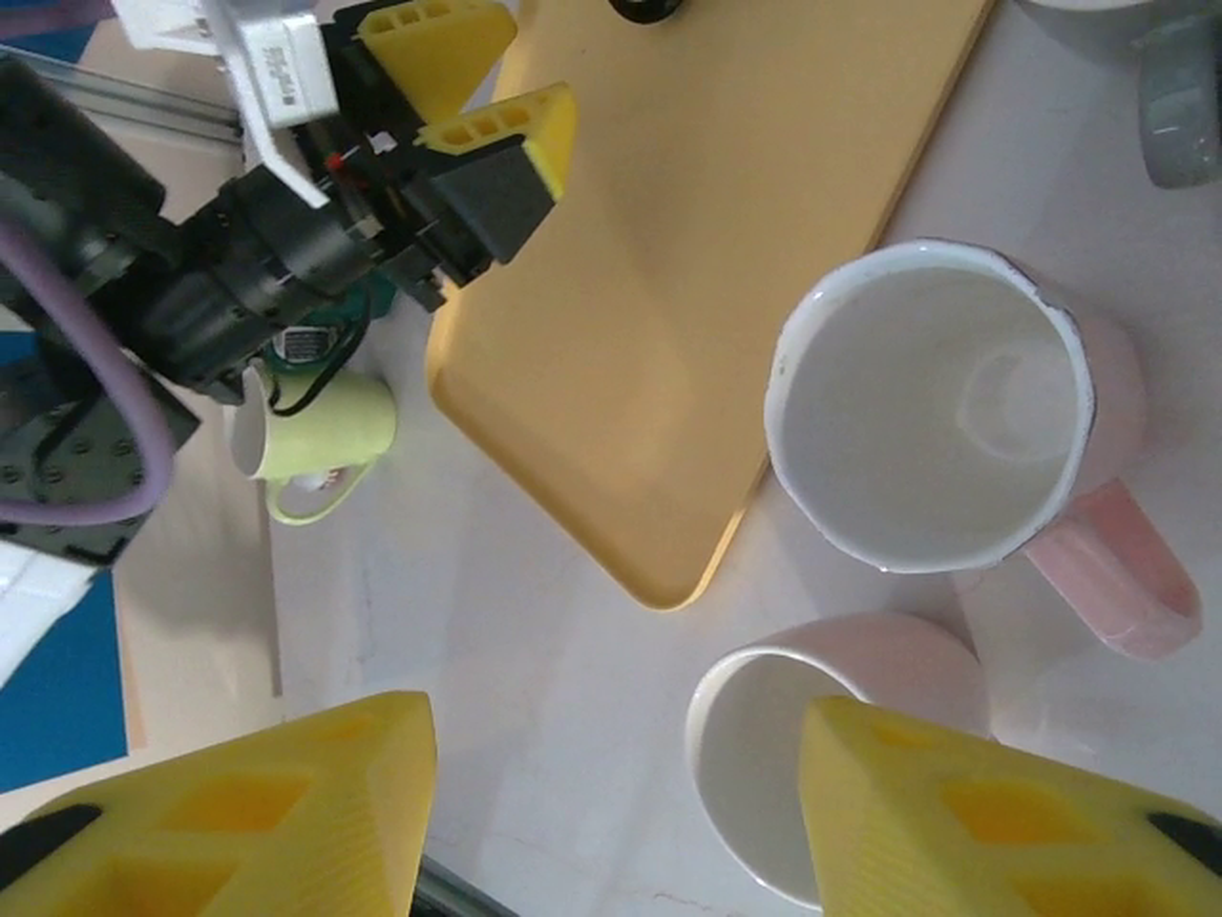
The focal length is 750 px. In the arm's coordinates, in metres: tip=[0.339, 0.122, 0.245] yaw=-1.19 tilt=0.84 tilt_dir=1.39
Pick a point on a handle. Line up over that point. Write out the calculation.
Handle: at (1100, 554)
Spot straight below the gripper: (961, 577)
Gap right in the image ≈ 0.025 m
Gap up in the image ≈ 0.007 m
Image right, in the arm's axes = (cos(yaw), sin(yaw)) = (cos(-1.19), sin(-1.19)) = (0.372, -0.928)
Image up, in the arm's axes = (-sin(yaw), cos(yaw)) = (0.928, 0.372)
Move = gap right · image right + gap up · image up = 0.025 · (0.372, -0.928) + 0.007 · (0.928, 0.372) = (0.016, -0.021) m
New position = tip + move = (0.339, 0.122) + (0.016, -0.021) = (0.355, 0.101) m
Length of the move = √(0.016² + (-0.021)²) = 0.026 m
Lined up already (within 0.02 m)? 0.026 ≥ 0.02, so no
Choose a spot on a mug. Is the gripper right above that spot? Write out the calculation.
Mug: at (957, 415)
Spot straight below the gripper: (961, 577)
Gap right in the image ≈ -0.041 m
Gap up in the image ≈ 0.039 m
Image right, in the arm's axes = (cos(yaw), sin(yaw)) = (cos(-1.19), sin(-1.19)) = (0.372, -0.928)
Image up, in the arm's axes = (-sin(yaw), cos(yaw)) = (0.928, 0.372)
Move = gap right · image right + gap up · image up = -0.041 · (0.372, -0.928) + 0.039 · (0.928, 0.372) = (0.021, 0.053) m
New position = tip + move = (0.339, 0.122) + (0.021, 0.053) = (0.360, 0.175) m
Length of the move = √(0.021² + 0.053²) = 0.057 m
Lined up (within 0.02 m)? 0.057 ≥ 0.02, so no
